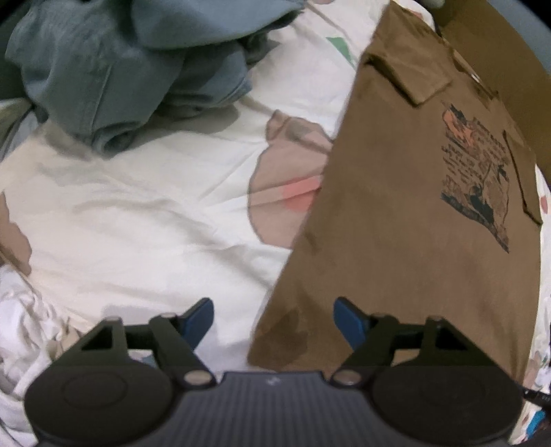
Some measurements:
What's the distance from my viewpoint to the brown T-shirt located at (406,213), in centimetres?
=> About 24.9 cm.
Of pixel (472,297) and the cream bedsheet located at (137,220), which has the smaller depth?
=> The cream bedsheet located at (137,220), I think.
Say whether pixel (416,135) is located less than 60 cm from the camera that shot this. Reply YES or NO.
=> YES
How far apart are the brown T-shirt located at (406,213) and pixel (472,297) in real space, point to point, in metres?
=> Straight line: 0.159 m.
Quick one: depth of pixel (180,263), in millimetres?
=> Estimated at 194 mm.
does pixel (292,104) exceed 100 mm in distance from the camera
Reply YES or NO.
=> YES
